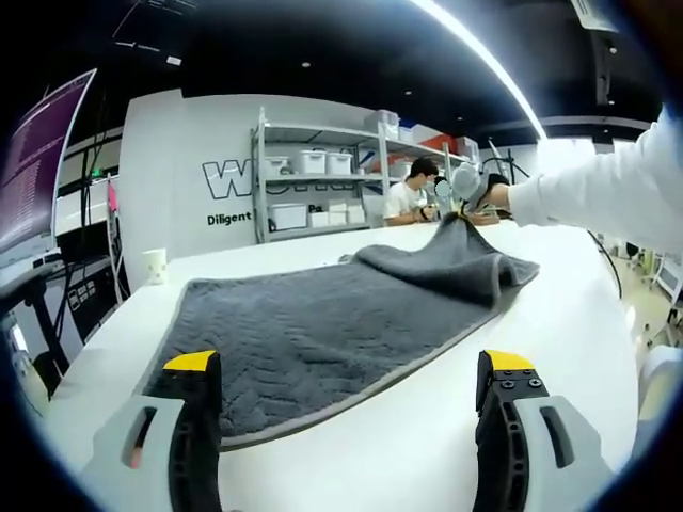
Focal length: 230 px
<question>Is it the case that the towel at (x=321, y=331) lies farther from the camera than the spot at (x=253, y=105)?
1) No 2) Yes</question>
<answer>1)</answer>
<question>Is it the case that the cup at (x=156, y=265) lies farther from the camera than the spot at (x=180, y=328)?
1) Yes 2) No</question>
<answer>1)</answer>
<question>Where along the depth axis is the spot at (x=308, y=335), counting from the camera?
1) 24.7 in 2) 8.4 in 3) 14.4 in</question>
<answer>2)</answer>
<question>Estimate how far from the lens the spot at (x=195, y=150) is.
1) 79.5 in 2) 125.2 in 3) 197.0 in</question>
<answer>1)</answer>
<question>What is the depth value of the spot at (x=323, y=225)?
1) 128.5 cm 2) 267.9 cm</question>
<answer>2)</answer>
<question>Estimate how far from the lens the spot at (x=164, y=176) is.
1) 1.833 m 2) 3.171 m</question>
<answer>1)</answer>
